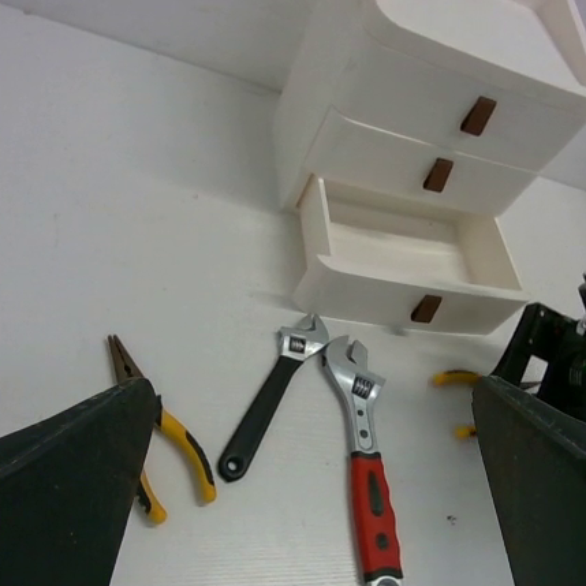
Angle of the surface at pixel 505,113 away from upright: 0 degrees
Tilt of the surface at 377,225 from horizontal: 27 degrees
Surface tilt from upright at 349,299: 1 degree
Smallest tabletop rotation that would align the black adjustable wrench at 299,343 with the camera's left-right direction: 61 degrees
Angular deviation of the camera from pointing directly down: 41 degrees
